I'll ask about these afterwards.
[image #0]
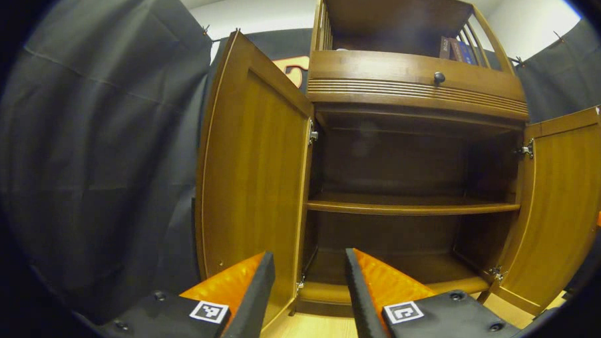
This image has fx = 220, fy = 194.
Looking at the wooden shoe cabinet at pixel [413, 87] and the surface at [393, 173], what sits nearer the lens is the wooden shoe cabinet at pixel [413, 87].
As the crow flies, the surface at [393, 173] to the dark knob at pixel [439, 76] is 43.1 cm.
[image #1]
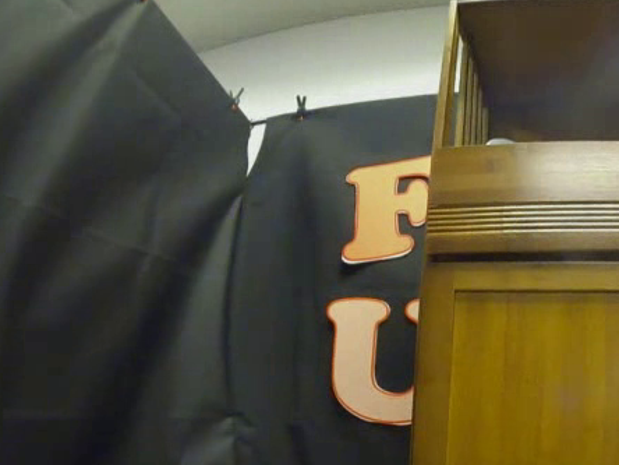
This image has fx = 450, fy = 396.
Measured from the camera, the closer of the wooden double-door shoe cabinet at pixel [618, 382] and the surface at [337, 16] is the wooden double-door shoe cabinet at pixel [618, 382].
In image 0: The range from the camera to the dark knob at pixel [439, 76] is 33.0 cm.
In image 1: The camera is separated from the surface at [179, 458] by 82.6 cm.
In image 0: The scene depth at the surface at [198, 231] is 15.6 cm.
